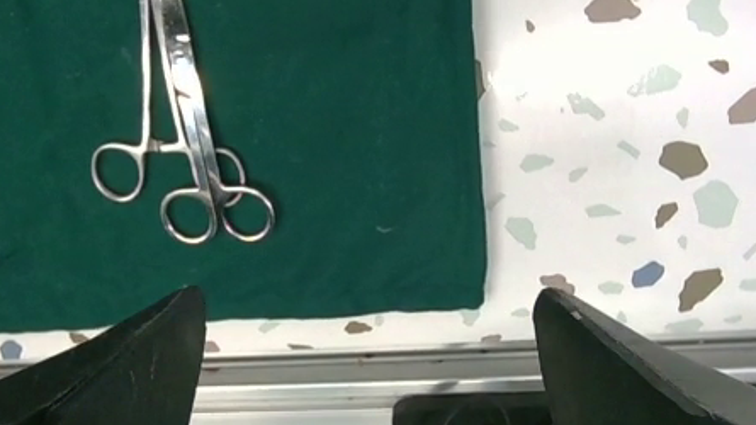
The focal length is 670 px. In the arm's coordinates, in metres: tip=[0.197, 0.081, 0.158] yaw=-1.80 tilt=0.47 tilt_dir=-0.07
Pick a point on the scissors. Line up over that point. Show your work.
Scissors: pixel (177, 131)
Where the gripper would land: (402, 127)
Error right in the image ≈ -0.099 m
Error up in the image ≈ -0.004 m
Image right, in the arm's axes = (cos(yaw), sin(yaw)) = (cos(-1.80), sin(-1.80)) = (-0.227, -0.974)
Image up, in the arm's axes = (-sin(yaw), cos(yaw)) = (0.974, -0.227)
Move = error right × image right + error up × image up = -0.099 × (-0.227, -0.974) + (-0.004) × (0.974, -0.227) = (0.019, 0.097) m
Target = tip + move = (0.197, 0.081) + (0.019, 0.097) = (0.216, 0.178) m
Length of the move = √(0.019² + 0.097²) = 0.099 m
Lined up to begin with (within 0.02 m)? 0.099 ≥ 0.02, so no
